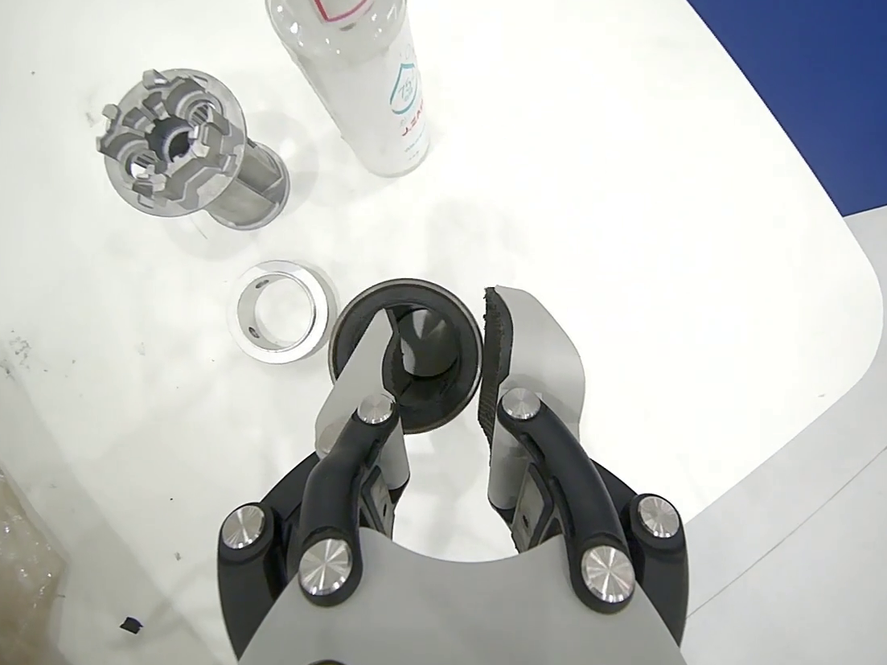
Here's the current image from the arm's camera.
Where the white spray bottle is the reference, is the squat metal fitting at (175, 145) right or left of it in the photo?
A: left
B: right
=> A
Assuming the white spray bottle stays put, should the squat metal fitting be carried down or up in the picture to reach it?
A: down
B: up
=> B
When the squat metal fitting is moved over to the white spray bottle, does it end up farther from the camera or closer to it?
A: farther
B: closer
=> B
